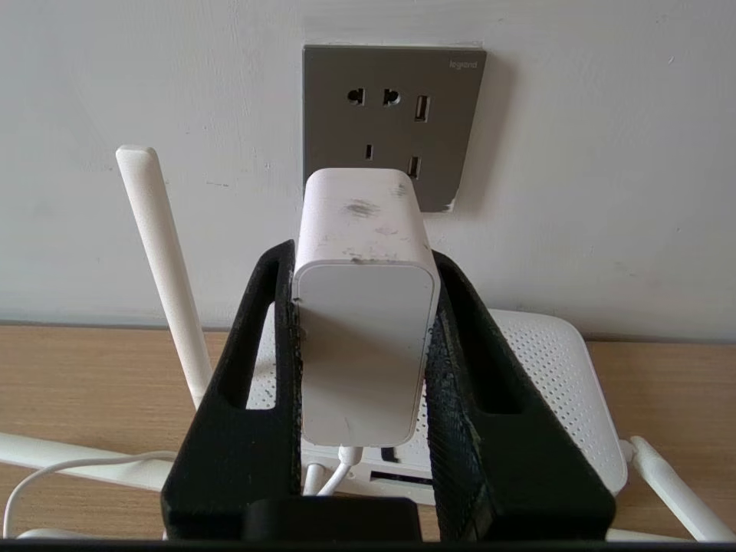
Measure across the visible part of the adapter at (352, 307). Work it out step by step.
Actual size ≈ 2.9 cm
Edge pixels: (297, 307), (436, 307)
Size in pixels = 436 − 297 = 139 px
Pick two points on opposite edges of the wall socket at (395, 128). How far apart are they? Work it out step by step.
Actual size ≈ 8.3 cm
Edge pixels: (303, 127), (471, 130)
Size in pixels = √((471 − 303)² + (130 − 127)²) = 168 px
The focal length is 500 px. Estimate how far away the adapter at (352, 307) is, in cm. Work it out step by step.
Depth = focal length × actual size / size in pixels = 500 × 2.9 / 139 = 10.4 cm
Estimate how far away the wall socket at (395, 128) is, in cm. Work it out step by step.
Depth = focal length × actual size / size in pixels = 500 × 8.3 / 168 = 24.7 cm
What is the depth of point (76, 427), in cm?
28.8
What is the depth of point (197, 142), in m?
0.263
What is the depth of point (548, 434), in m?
0.074
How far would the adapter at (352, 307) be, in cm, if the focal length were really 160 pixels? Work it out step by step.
Depth = focal length × actual size / size in pixels = 160 × 2.9 / 139 = 3.3 cm
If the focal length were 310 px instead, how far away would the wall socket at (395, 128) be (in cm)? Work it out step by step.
Depth = focal length × actual size / size in pixels = 310 × 8.3 / 168 = 15.3 cm
